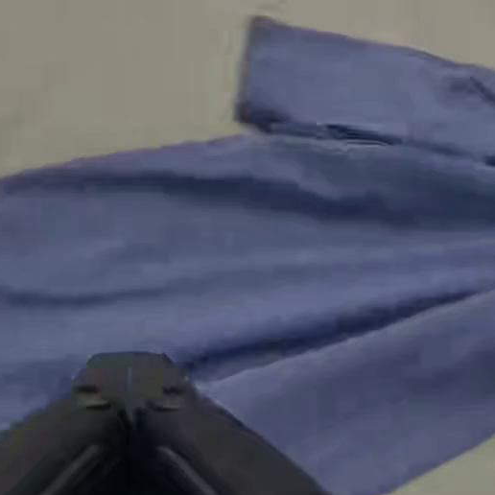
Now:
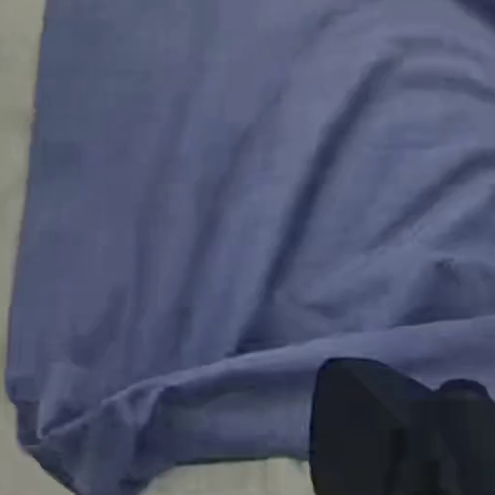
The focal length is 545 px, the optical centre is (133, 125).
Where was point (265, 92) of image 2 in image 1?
out of view
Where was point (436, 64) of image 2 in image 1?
[151, 150]
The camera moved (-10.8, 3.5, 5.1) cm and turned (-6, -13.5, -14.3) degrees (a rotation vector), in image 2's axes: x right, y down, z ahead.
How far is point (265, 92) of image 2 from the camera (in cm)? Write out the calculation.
Same point in image 1: out of view, so can't triangulate
Depth by eye ~ 32.9 cm
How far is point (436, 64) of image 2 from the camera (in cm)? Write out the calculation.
Same point in image 1: (151, 150)
Lens distortion: too large to triangulate
Depth by eye ~ 35.3 cm
